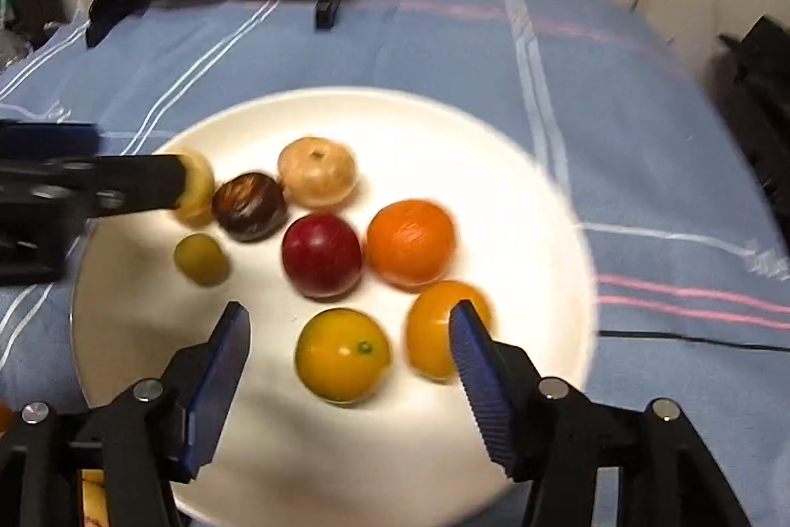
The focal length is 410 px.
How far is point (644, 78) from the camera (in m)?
0.32
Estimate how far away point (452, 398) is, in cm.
16.0
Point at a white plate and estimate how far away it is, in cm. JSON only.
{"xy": [391, 468], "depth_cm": 13.8}
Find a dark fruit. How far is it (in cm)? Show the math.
Location: (248, 205)
Edges: (219, 223), (282, 191)
Span in the image = √((282 − 219)² + (223 − 191)²) = 71 px
True span ≈ 3.9 cm
Depth = focal length × true span / span in the image = 410 × 3.9 / 71 = 22.5 cm
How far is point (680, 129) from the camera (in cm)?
27.1
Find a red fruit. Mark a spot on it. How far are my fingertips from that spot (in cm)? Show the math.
Where the fingertips would meet: pixel (355, 318), depth ≈ 12.9 cm
Red fruit: pixel (321, 246), depth ≈ 17.8 cm
Ahead = object depth − fingertip depth = 17.8 − 12.9 = 4.9 cm
Right of the fingertips ≈ -1.4 cm
Down from the fingertips ≈ -1.9 cm
Distance = √(ahead² + right² + down²) = √(4.9² + (-1.4)² + (-1.9)²) = 5.4 cm
